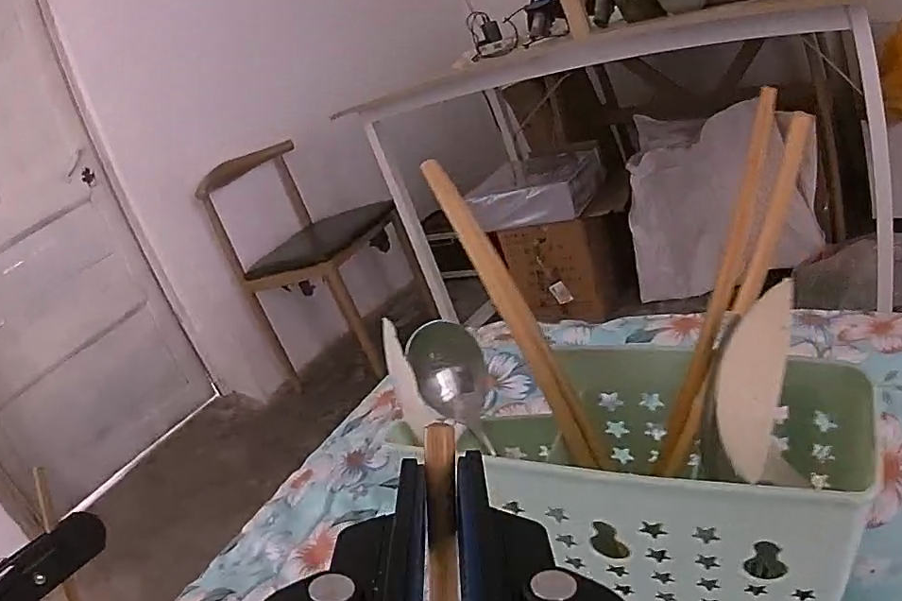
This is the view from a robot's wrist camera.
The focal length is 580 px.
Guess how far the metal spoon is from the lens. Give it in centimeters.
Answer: 24.0 centimetres
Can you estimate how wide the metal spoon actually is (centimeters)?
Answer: 3.1 centimetres
